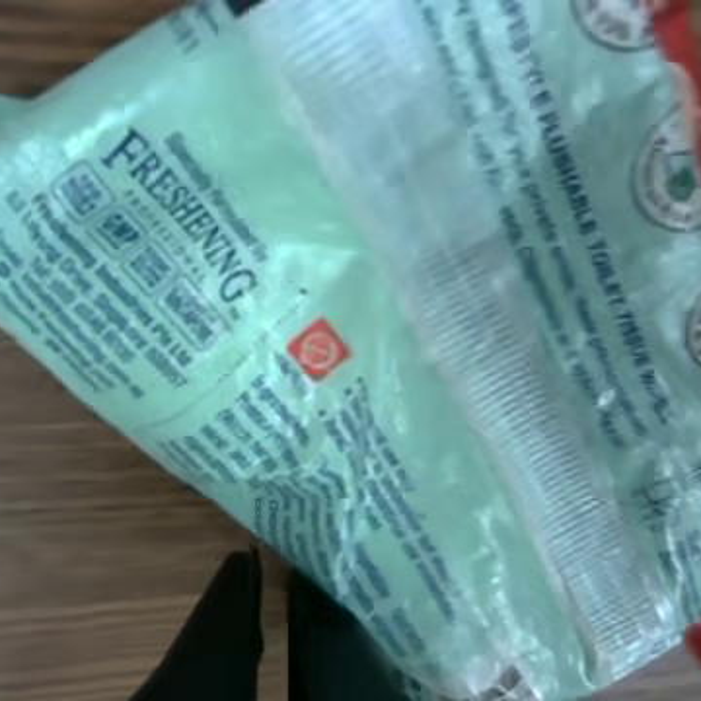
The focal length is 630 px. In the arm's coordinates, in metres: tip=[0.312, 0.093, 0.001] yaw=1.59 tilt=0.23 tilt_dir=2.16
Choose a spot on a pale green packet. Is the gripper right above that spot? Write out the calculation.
Pale green packet: at (82, 207)
Where the gripper would land: (257, 528)
Gap right in the image ≈ -0.021 m
Gap up in the image ≈ 0.056 m
Image right, in the arm's axes = (cos(yaw), sin(yaw)) = (cos(1.59), sin(1.59)) = (-0.019, 1.000)
Image up, in the arm's axes = (-sin(yaw), cos(yaw)) = (-1.000, -0.019)
Move = gap right × image right + gap up × image up = -0.021 × (-0.019, 1.000) + 0.056 × (-1.000, -0.019) = (-0.056, -0.022) m
Goal = tip + move = (0.312, 0.093) + (-0.056, -0.022) = (0.256, 0.071) m
Distance to move = √((-0.056)² + (-0.022)²) = 0.060 m
Lined up (within 0.02 m)? 0.060 ≥ 0.02, so no
